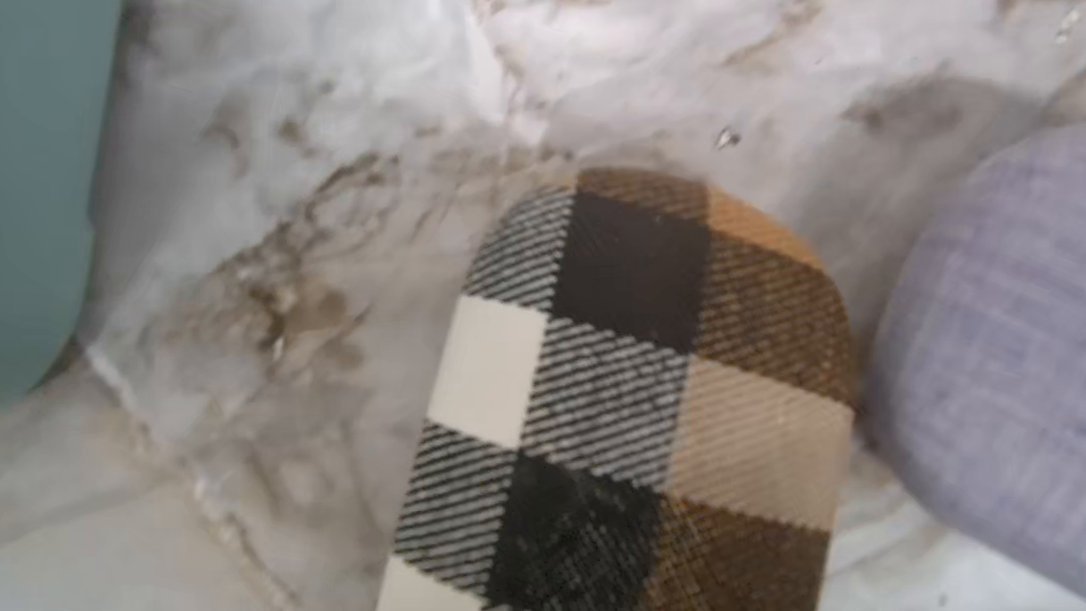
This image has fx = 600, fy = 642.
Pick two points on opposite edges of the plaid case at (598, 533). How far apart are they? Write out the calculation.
Physical size: about 5.5 cm
Edge pixels: (410, 484), (817, 592)
Apparent size = sqrt((817 - 410)^2 + (592 - 484)^2) = 421 px
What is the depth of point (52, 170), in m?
0.10
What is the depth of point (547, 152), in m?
0.11
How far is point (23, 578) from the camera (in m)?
0.11
